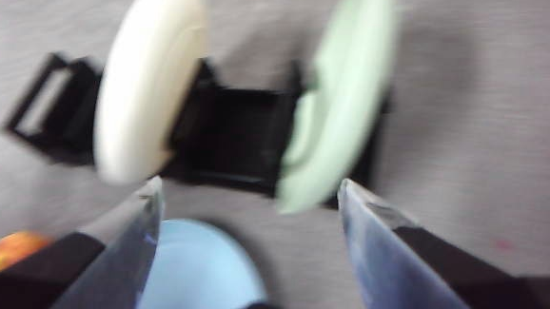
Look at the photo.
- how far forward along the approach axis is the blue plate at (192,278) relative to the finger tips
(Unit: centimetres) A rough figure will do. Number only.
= 19
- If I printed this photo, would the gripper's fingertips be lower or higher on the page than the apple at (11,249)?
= higher
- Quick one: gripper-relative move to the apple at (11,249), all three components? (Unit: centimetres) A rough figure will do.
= left by 22, then down by 19, then forward by 20
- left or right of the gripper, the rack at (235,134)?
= left
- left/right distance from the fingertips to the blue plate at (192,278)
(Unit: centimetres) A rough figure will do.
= left by 5
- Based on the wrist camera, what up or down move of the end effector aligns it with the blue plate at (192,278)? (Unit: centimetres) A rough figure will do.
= down by 20
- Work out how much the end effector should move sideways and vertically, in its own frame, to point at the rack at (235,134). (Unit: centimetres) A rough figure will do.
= left by 2, then down by 12
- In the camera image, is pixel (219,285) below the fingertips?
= yes
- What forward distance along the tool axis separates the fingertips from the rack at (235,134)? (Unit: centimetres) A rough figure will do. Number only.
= 30
